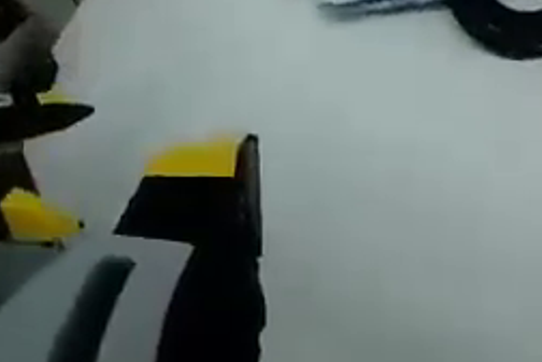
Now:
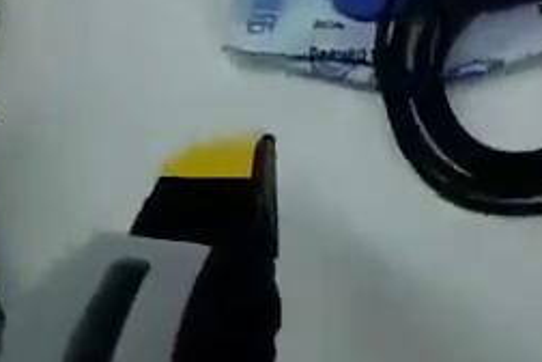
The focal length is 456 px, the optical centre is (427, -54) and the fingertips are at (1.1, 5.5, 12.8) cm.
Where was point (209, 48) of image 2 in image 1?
[301, 14]
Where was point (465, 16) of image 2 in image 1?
out of view
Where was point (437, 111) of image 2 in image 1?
[486, 3]
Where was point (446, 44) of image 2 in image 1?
out of view
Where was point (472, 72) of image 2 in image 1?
out of view
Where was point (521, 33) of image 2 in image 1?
out of view
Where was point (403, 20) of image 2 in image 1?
out of view
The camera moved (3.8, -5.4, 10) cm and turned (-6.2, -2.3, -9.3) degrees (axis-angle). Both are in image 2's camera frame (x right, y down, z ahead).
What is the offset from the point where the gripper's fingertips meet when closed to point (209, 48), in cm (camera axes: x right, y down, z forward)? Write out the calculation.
Same point in image 1: (301, 14)
Lens distortion: too large to triangulate
Depth by eye ≈ 23.1 cm
Right of the camera ≈ -12.2 cm
Down from the camera ≈ 5.8 cm
From the fingertips = (right, down, depth) - fingertips = (-12.2, 5.8, 23.1) - (1.1, 5.5, 12.8) = (-13.3, 0.3, 10.3) cm
Between the fingers? no
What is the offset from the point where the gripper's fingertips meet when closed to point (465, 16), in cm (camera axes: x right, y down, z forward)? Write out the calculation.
Same point in image 1: out of view, so can't triangulate
Depth by eye ≈ 18.8 cm
Right of the camera = (x - centre x) × depth / focal length = (465 - 427) × 18.8 / 456 = 1.6 cm
Down from the camera = (y - centre y) × depth / focal length = (16 - (-54)) × 18.8 / 456 = 2.9 cm
From the fingertips = (right, down, depth) - fingertips = (1.6, 2.9, 18.8) - (1.1, 5.5, 12.8) = (0.5, -2.6, 6.0) cm
Between the fingers? no
